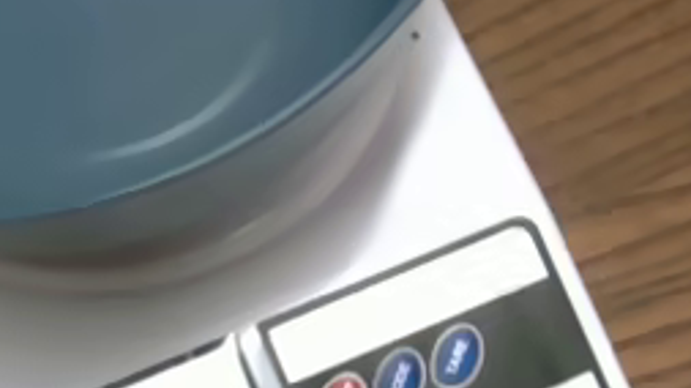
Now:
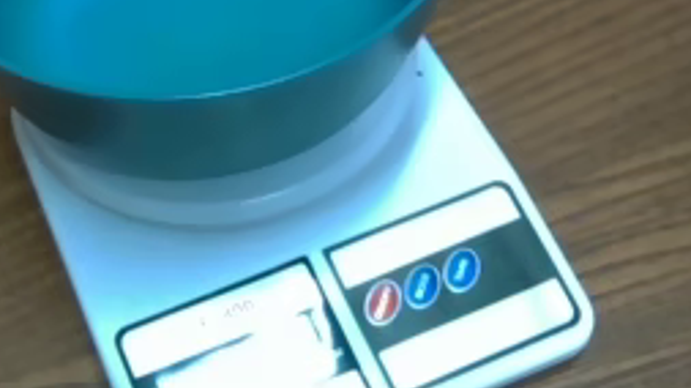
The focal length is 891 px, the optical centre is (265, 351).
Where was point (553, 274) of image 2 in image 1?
[588, 365]
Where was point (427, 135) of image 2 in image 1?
[420, 137]
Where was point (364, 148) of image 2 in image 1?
[321, 179]
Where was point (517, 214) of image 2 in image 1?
[544, 271]
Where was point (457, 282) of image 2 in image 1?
[450, 376]
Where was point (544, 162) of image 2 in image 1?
[590, 161]
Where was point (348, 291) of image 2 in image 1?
out of view
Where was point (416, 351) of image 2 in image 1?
out of view
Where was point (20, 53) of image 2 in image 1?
out of view
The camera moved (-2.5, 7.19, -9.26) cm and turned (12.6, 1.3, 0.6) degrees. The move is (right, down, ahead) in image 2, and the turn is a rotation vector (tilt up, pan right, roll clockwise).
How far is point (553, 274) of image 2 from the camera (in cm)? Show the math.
Match in image 1: (588, 365)
Lens distortion: small
Without the rotation = (588, 365) rotated by (-12.6, -1.3, -0.6) degrees = (575, 561)
Disparity in y = 561 - 274 = 287 px
Pixels from centre = 561 - 351 = 210 px
Depth = (focal length * move down - pixels from centre * move ahead) / disparity = (891 * 7.19 - 210 * (-9.26)) / 287 = (6406.29 - (-1944.6)) / 287 = 8350.89 / 287 = 29.1 cm
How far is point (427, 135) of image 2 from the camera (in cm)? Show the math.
Match in image 1: (420, 137)
Lens distortion: small
Without the rotation = (420, 137) rotated by (-12.6, -1.3, -0.6) degrees = (394, 336)
Disparity in y = 336 - 135 = 201 px
Pixels from centre = 336 - 351 = -15 px
Depth = (focal length * move down - pixels from centre * move ahead) / disparity = (891 * 7.19 - (-15) * (-9.26)) / 201 = (6406.29 - 138.9) / 201 = 6267.39 / 201 = 31.2 cm
